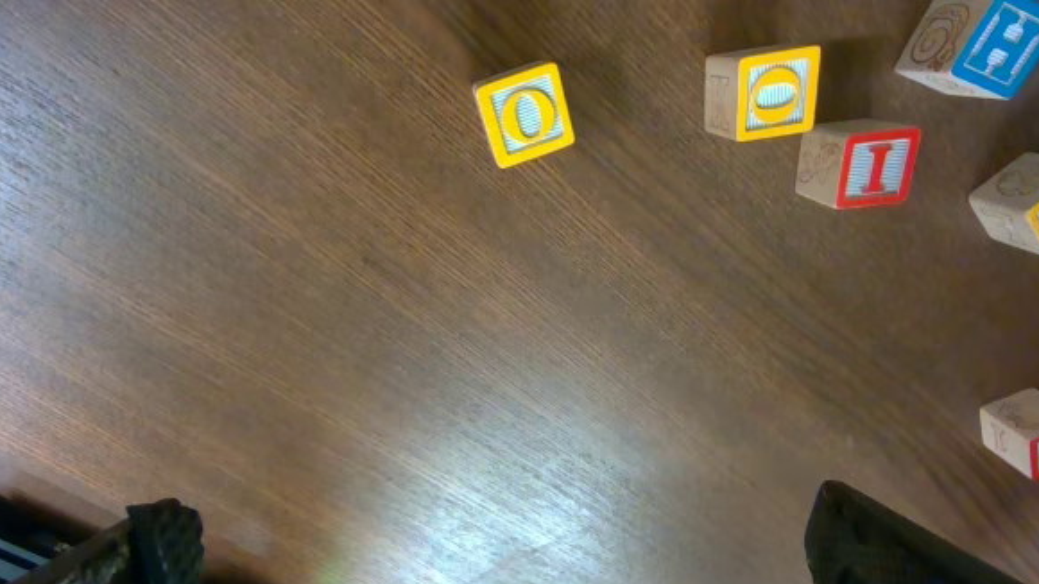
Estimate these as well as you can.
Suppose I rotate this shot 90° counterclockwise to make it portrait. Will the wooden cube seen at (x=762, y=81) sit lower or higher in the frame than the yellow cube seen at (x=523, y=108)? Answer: higher
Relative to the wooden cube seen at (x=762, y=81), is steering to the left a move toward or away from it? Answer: away from
